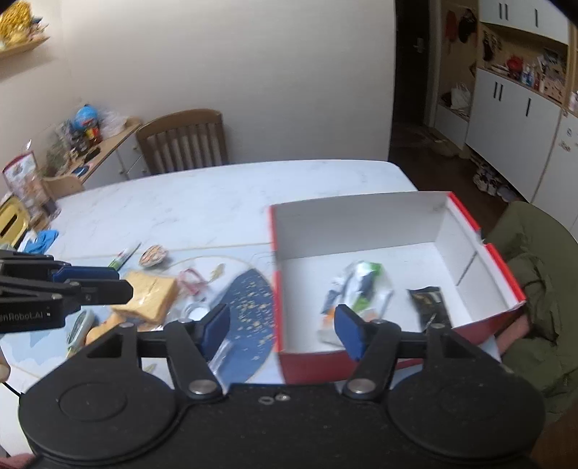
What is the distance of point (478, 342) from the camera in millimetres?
270

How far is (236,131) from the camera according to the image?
1.249 meters

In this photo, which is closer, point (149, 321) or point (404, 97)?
point (149, 321)

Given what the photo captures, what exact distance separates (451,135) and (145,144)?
9.126 feet

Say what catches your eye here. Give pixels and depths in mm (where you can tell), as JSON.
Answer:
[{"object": "yellow sponge", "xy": [152, 296], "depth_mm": 367}, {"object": "clear plastic packet", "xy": [356, 289]}, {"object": "small black wrapper", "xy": [430, 303], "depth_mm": 312}, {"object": "red box", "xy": [319, 366], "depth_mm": 236}, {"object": "white marble table", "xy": [202, 202], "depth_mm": 573}]

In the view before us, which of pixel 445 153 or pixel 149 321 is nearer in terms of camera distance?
pixel 149 321

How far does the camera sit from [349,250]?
16.79 inches

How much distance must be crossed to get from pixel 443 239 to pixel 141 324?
50.1 cm

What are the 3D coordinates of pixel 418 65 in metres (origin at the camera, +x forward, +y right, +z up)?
(2.195, 1.485, 2.002)

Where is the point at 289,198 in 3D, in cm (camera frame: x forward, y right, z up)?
(55.2, 1.1, 10.0)

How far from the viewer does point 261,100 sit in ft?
3.754

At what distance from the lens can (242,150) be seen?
1324 millimetres

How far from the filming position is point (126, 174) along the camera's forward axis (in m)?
1.036

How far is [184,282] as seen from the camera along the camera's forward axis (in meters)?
0.369

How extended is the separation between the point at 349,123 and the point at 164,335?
4.564ft

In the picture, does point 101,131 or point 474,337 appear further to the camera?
point 101,131

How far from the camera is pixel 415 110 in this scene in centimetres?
258.6

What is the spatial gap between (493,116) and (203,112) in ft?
7.230
